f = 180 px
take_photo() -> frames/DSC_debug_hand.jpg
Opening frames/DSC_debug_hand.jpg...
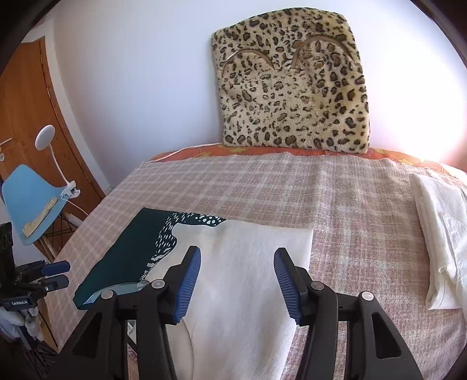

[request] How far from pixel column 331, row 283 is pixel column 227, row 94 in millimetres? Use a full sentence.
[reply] Between pixel column 227, row 94 and pixel column 331, row 283, the distance is 458 millimetres.
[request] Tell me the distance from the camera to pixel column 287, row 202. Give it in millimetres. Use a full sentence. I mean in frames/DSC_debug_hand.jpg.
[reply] Pixel column 287, row 202 is at a depth of 249 millimetres.
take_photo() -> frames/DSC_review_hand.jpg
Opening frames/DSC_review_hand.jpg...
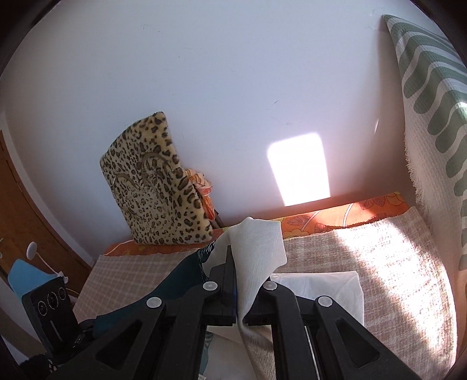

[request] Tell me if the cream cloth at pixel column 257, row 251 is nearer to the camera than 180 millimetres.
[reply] yes
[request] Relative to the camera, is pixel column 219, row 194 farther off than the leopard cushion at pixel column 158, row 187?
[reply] yes
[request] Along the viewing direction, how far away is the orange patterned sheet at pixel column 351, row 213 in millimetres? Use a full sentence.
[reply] From the look of it, the orange patterned sheet at pixel column 351, row 213 is 323 millimetres from the camera.
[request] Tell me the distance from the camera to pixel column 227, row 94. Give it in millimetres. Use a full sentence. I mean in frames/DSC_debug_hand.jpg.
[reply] The estimated depth of pixel column 227, row 94 from the camera is 404 millimetres.
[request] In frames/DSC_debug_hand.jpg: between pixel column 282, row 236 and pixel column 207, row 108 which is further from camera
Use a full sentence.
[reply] Depth comparison of pixel column 282, row 236 and pixel column 207, row 108: the farther is pixel column 207, row 108.
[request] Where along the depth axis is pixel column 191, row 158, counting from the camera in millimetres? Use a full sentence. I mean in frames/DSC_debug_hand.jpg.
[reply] Along the camera's viewing axis, pixel column 191, row 158 is 472 millimetres out.
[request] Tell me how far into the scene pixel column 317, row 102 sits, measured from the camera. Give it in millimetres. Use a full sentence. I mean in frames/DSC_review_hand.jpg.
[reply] The scene depth at pixel column 317, row 102 is 304 millimetres.
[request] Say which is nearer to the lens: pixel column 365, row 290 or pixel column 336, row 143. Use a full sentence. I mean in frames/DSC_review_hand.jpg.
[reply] In the comparison between pixel column 365, row 290 and pixel column 336, row 143, the closer to the camera is pixel column 365, row 290.
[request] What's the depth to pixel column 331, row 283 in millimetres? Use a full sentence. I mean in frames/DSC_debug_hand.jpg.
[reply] From the look of it, pixel column 331, row 283 is 145 millimetres from the camera.
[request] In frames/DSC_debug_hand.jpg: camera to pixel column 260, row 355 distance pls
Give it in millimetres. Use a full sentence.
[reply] Pixel column 260, row 355 has a depth from the camera of 112 millimetres.
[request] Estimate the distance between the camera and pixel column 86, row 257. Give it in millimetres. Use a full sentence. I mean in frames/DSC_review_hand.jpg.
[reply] The depth of pixel column 86, row 257 is 1410 millimetres.
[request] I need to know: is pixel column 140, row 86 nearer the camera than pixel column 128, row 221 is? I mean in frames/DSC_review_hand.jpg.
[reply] yes
